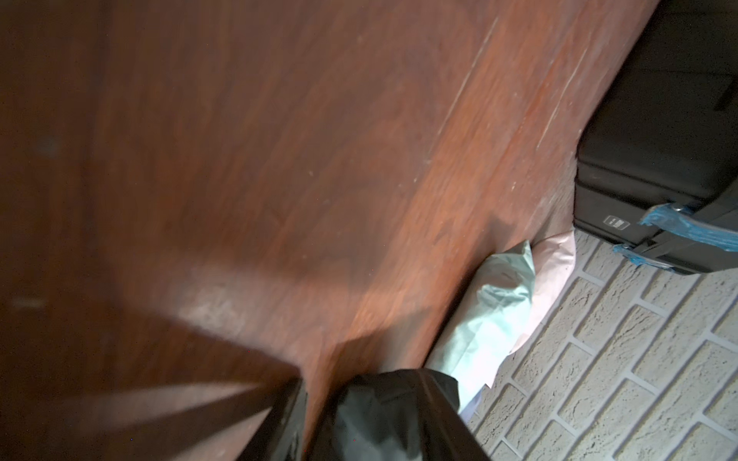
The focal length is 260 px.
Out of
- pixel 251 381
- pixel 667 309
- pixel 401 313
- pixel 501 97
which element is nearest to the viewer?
pixel 251 381

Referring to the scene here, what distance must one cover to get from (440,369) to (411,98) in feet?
0.57

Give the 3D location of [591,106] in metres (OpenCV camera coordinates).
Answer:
(0.178, -0.095, 0.201)

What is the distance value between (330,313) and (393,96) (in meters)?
0.07

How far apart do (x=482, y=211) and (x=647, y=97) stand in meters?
0.17

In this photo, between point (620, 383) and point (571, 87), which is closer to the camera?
point (571, 87)

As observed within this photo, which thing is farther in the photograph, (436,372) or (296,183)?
(436,372)

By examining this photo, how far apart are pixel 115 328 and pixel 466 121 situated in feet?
0.36

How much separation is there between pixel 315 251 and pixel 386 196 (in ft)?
0.09

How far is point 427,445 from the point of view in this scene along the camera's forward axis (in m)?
0.08

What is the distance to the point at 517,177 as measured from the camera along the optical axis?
158 millimetres

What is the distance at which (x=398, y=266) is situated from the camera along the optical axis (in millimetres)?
107

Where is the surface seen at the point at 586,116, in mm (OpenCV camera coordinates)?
(177, -90, 205)

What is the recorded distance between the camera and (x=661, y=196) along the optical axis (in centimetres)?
20.7

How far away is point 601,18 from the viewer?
0.447 feet

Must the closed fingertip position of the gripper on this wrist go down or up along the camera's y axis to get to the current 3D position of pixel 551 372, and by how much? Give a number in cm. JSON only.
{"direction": "down", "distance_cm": 21.0}

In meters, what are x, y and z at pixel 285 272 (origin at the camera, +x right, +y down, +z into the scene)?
(-0.021, 0.009, 0.068)

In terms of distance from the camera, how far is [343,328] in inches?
3.92

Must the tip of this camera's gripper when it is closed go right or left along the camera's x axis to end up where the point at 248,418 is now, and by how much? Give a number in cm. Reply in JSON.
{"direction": "left", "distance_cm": 3.8}

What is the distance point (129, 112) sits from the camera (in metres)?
0.04

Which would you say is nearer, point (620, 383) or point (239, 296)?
point (239, 296)

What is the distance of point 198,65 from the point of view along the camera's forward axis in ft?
0.13

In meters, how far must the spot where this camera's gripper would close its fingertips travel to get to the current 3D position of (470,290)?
0.10

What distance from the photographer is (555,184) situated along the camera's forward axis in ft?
0.78

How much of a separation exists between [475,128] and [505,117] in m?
0.02

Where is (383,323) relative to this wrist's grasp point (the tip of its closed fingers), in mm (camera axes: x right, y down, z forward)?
(9, -13, 27)

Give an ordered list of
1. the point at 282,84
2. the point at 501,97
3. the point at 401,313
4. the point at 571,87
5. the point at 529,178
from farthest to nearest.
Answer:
the point at 529,178 > the point at 571,87 > the point at 401,313 > the point at 501,97 > the point at 282,84
